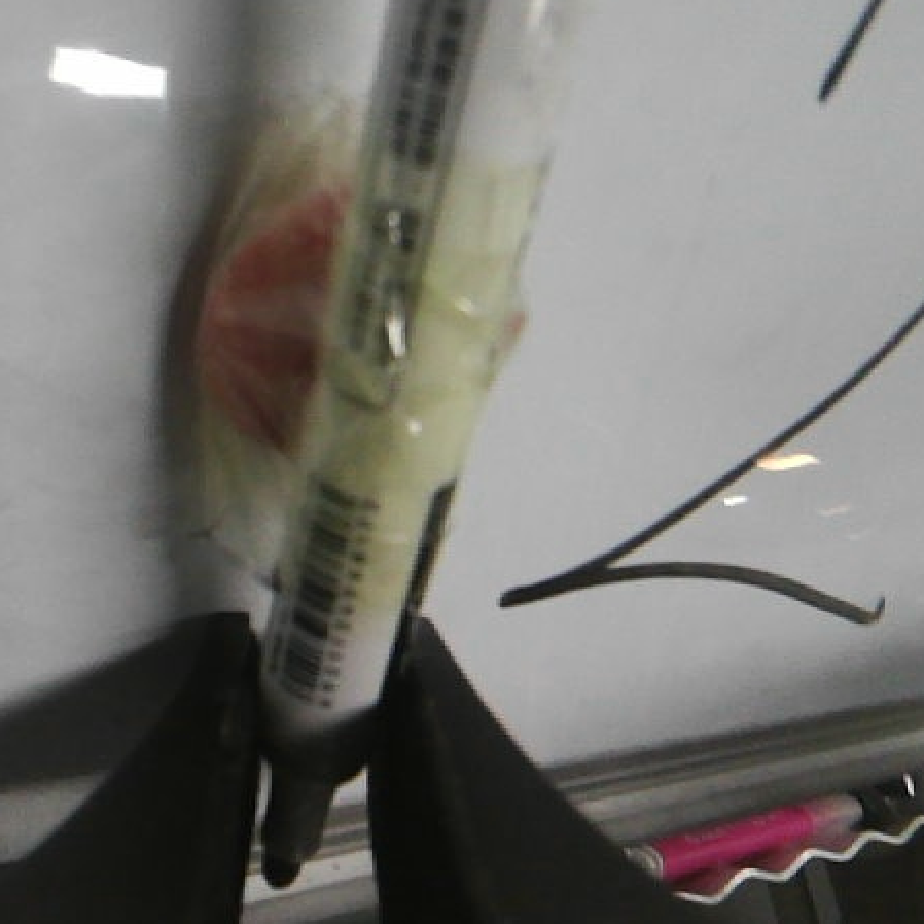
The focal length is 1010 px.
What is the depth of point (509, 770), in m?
0.08
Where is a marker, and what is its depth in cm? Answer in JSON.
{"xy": [457, 132], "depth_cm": 7.1}
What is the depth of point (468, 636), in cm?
13.4
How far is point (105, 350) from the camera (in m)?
0.09
